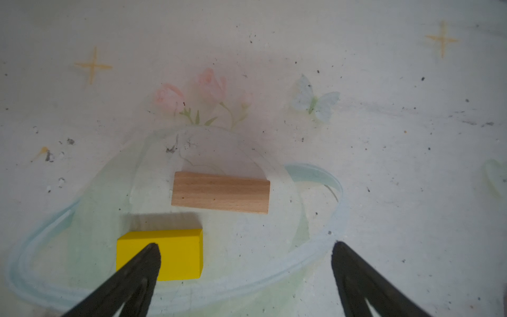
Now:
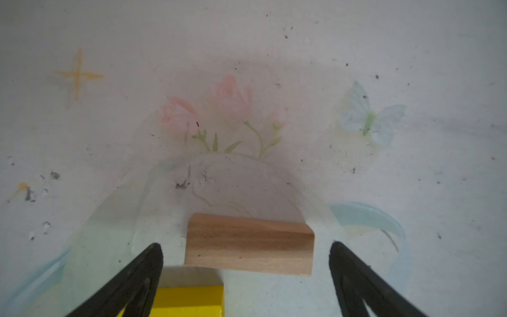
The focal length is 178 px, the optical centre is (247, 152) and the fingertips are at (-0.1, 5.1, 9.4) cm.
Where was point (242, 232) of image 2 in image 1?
[215, 180]
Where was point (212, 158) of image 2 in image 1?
[195, 129]
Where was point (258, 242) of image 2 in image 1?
[228, 187]
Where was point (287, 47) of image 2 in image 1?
[252, 49]
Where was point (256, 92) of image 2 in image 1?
[229, 81]
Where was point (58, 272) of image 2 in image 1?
[69, 218]
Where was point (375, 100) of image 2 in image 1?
[317, 88]
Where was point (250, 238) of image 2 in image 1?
[222, 184]
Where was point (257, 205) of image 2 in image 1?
[229, 165]
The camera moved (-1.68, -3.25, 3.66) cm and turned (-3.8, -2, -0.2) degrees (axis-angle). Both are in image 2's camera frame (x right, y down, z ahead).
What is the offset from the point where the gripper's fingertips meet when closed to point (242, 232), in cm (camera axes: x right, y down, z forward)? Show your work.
In image 1: (215, 180)
Lens distortion: small
Corrected for the turn = (215, 180) rotated by (3.8, 2, 0.2) degrees = (222, 168)
Parallax in y = 168 - 232 = -64 px
Pixels from centre = 168 - 152 = 16 px
Depth = (focal length * move down - pixels from centre * move ahead) / parallax = (178 * (-3.25) - 16 * 3.66) / (-64) = (-578.5 - 58.56) / (-64) = -637.06 / (-64) = 10.0 cm
Right of the camera: about -0.3 cm
Down from the camera: about 4.2 cm
Offset = (right, down, depth) - fingertips = (-0.3, 4.2, 10.0) - (-0.1, 5.1, 9.4) = (-0.2, -0.9, 0.6) cm
Is that point where the fingertips would close? maybe
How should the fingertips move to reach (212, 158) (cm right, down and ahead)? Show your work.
In image 1: (195, 129)
Lens distortion: small
Corrected for the turn = (195, 129) rotated by (3.8, 2, 0.2) degrees = (201, 117)
Parallax in y = 117 - 158 = -41 px
Pixels from centre = 117 - 152 = -35 px
Depth = (focal length * move down - pixels from centre * move ahead) / parallax = (178 * (-3.25) - (-35) * 3.66) / (-41) = (-578.5 - (-128.1)) / (-41) = -450.4 / (-41) = 11.0 cm
Right of the camera = (x - centre x) * depth / focal length = (212 - 247) * 11.0 / 178 = -2.2 cm
Down from the camera = (y - centre y) * depth / focal length = (158 - 152) * 11.0 / 178 = 0.4 cm
Offset = (right, down, depth) - fingertips = (-2.2, 0.4, 11.0) - (-0.1, 5.1, 9.4) = (-2.1, -4.7, 1.6) cm
Is that point where the fingertips would close? no
